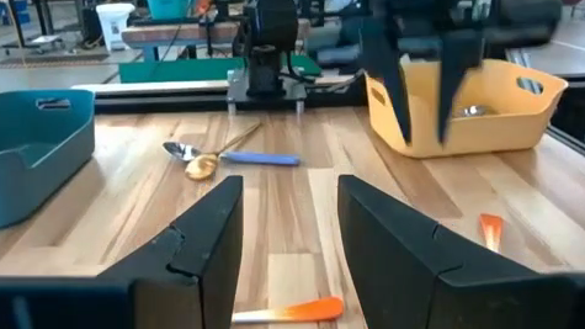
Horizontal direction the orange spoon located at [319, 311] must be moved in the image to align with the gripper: left.
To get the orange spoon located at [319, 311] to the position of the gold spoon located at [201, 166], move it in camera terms 106 millimetres to the left, 77 millimetres up and 194 millimetres forward.
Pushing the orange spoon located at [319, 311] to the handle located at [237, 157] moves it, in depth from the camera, farther
